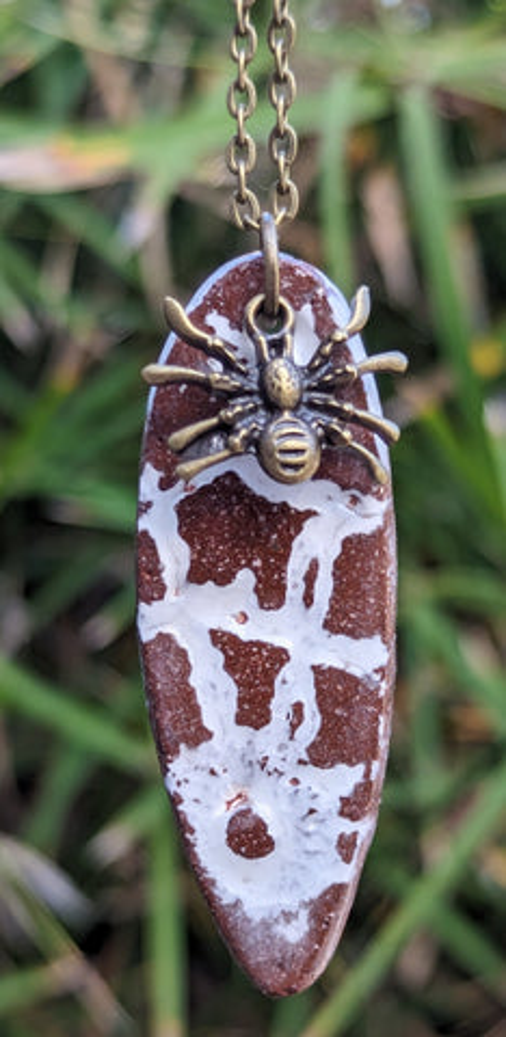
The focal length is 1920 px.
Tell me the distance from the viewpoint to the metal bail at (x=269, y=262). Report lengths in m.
0.134 m
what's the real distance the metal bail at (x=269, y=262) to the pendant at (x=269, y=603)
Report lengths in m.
0.024 m
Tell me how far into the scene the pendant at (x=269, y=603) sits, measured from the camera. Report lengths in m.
0.138 m
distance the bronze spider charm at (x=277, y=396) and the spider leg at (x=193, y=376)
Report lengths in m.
0.006 m
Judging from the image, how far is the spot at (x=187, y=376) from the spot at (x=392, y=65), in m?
0.062 m
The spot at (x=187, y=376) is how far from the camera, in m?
0.134 m
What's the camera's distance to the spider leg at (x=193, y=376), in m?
0.134 m
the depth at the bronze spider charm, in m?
0.133 m
